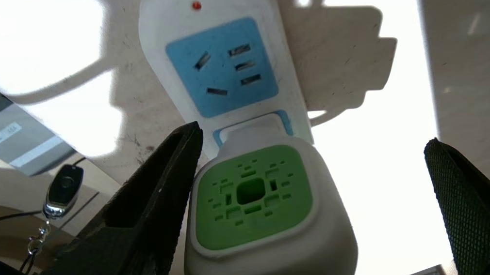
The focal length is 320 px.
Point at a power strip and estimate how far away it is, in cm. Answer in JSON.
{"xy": [211, 29], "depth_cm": 11.3}
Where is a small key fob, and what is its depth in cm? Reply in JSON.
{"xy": [65, 186], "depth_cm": 34.7}
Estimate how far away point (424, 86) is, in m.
0.178
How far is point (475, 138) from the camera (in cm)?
21.2
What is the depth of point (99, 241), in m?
0.071
